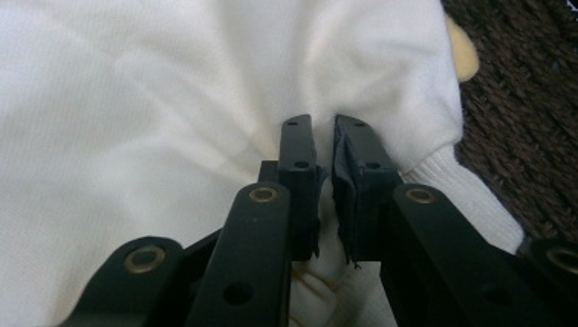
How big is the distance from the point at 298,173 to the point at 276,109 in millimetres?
41

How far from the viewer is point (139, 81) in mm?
123

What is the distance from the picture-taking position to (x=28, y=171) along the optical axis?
123 mm

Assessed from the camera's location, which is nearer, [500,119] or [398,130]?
[398,130]

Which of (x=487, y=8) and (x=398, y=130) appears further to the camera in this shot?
(x=487, y=8)

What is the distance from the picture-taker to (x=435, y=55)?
10.8cm

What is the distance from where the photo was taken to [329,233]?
101 millimetres

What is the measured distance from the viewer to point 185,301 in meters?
0.06

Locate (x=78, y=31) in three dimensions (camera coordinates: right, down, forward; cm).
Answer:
(-7.8, -4.9, 12.5)

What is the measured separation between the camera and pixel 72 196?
123 millimetres

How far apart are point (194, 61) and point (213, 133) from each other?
1.05 inches

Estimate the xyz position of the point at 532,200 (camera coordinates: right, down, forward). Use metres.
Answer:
(0.095, 0.015, 0.125)

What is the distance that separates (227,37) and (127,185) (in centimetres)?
6.4

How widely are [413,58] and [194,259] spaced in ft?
0.30

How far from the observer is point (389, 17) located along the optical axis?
11.3cm

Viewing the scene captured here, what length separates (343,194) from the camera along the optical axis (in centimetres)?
9.3

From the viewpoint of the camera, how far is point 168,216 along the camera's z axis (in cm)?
11.9

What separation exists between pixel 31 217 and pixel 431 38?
0.507 ft

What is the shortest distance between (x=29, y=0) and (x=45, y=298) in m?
0.11

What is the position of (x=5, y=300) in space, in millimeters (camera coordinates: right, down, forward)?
(-99, 48, 119)
